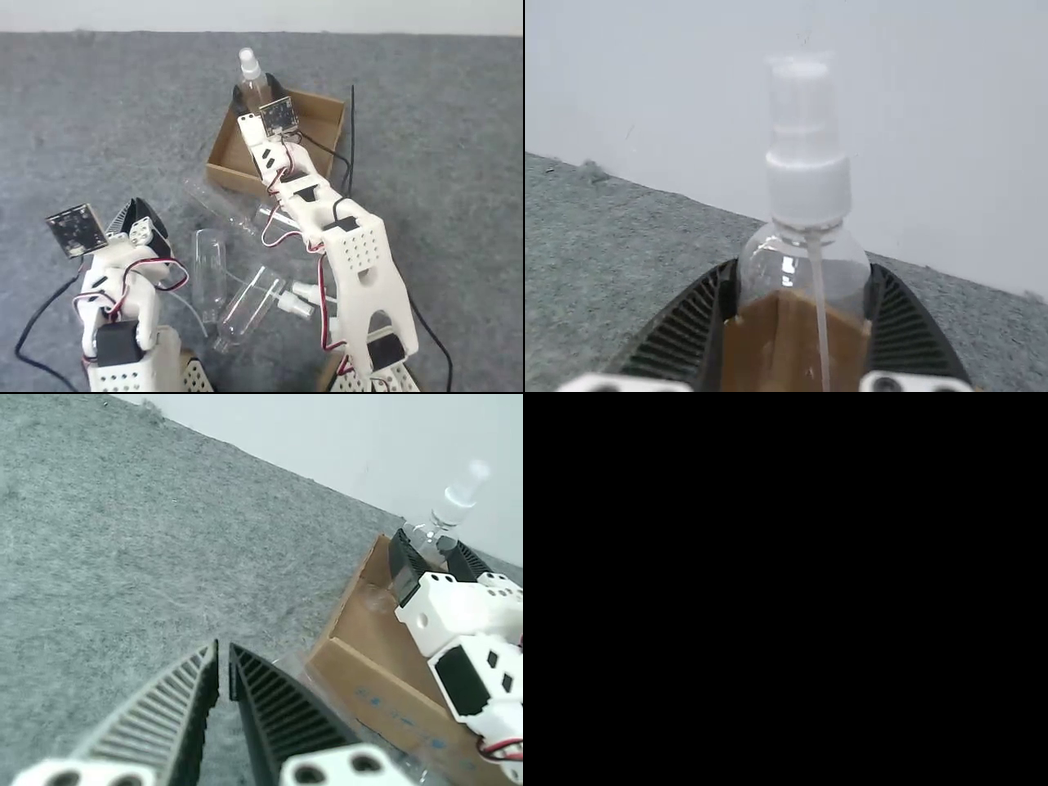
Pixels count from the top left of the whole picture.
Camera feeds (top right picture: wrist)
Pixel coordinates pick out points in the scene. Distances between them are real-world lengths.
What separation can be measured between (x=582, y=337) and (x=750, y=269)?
0.213 m

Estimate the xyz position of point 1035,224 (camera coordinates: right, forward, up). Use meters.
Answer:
(0.200, 0.294, -0.023)

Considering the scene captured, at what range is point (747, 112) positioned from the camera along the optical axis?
13.64 inches

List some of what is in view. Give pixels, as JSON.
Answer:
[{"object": "clear bottle", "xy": [803, 265]}]

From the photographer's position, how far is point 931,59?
0.878 feet

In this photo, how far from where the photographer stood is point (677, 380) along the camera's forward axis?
3.16 inches

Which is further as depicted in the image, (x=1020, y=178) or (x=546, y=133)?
(x=546, y=133)

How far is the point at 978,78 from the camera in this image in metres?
0.262

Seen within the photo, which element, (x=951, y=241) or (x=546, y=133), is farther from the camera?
(x=546, y=133)

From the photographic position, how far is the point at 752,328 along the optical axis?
115mm

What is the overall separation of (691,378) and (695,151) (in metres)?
0.334

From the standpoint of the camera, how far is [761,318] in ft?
0.370

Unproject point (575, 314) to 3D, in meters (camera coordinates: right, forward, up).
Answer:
(-0.160, 0.283, -0.089)

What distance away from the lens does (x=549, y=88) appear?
438 mm

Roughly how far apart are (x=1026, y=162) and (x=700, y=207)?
0.323 m

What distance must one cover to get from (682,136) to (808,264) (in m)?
0.316

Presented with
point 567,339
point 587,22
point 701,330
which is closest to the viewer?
point 701,330

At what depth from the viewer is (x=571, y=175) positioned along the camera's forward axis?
47.5 cm
